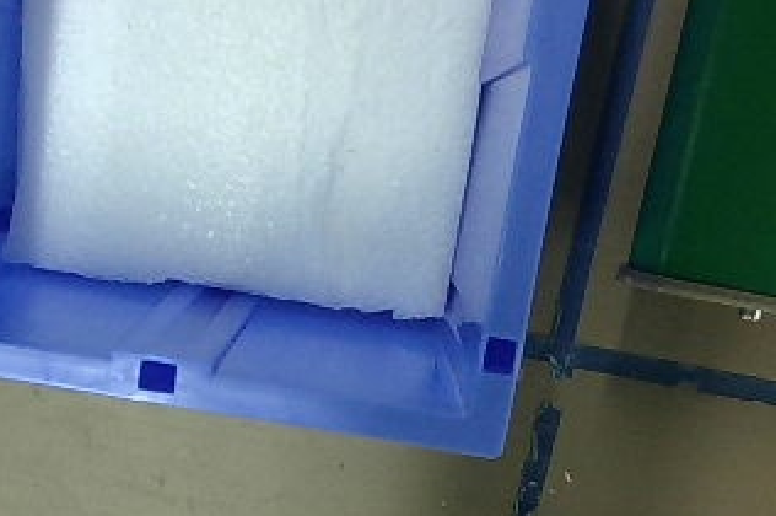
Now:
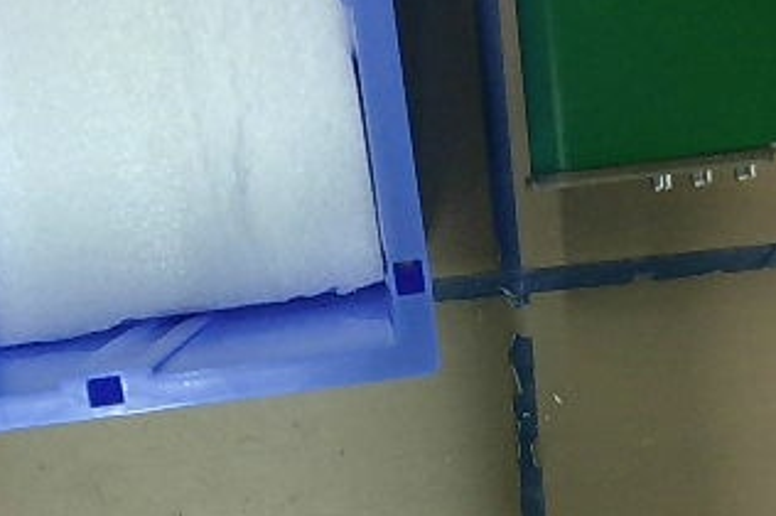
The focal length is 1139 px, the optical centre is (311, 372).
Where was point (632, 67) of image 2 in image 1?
[764, 195]
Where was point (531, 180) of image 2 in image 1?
[626, 271]
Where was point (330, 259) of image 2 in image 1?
[396, 281]
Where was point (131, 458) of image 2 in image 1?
[130, 410]
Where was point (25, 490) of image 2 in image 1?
[13, 411]
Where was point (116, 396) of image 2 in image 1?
[166, 385]
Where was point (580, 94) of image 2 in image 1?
[705, 205]
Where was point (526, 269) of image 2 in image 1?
[578, 343]
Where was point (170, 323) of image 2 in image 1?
[217, 298]
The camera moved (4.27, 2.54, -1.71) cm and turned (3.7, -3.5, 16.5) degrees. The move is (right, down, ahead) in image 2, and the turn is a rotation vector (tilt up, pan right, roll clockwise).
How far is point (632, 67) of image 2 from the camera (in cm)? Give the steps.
Same point in image 1: (764, 195)
Lens distortion: small
With the camera's turn undone = (764, 195) rotated by (-3.7, 3.5, -16.5) degrees = (780, 133)
Disparity in x = 780 - 632 = 148 px
Pixels from centre = 780 - 311 = 469 px
Depth = (focal length * move right - pixels from centre * move ahead) / disparity = (1139 * 4.27 - 469 * (-1.71)) / 148 = (4863.53 - (-801.99)) / 148 = 5665.52 / 148 = 38.3 cm
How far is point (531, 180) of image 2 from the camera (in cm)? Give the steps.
Same point in image 1: (626, 271)
Lens distortion: small
With the camera's turn undone = (626, 271) rotated by (-3.7, 3.5, -16.5) degrees = (667, 246)
Disparity in x = 667 - 531 = 136 px
Pixels from centre = 667 - 311 = 356 px
Depth = (focal length * move right - pixels from centre * move ahead) / disparity = (1139 * 4.27 - 356 * (-1.71)) / 136 = (4863.53 - (-608.76)) / 136 = 5472.29 / 136 = 40.2 cm
